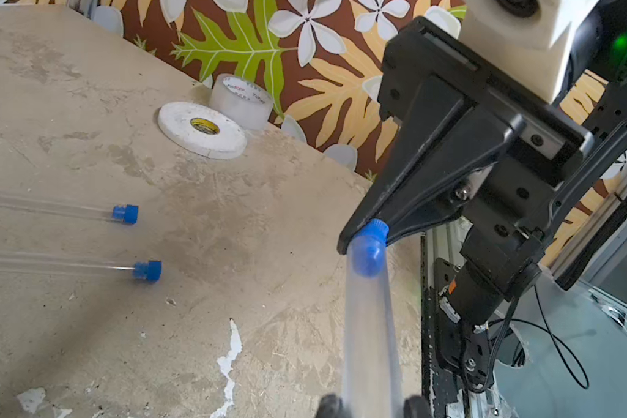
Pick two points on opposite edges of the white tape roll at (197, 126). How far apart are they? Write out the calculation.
True size ≈ 12.0 cm
Edge pixels: (160, 110), (243, 149)
Size in the image = √((243 − 160)² + (149 − 110)²) = 92 px
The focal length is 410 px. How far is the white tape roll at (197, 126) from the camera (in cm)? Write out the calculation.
Distance from the camera = focal length × true size ÷ size in the image = 410 × 12.0 ÷ 92 = 53.5 cm
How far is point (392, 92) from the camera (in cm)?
21.8
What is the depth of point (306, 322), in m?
0.414
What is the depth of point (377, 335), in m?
0.109
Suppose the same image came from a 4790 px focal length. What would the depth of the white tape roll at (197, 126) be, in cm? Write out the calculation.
Distance from the camera = focal length × true size ÷ size in the image = 4790 × 12.0 ÷ 92 = 624.8 cm
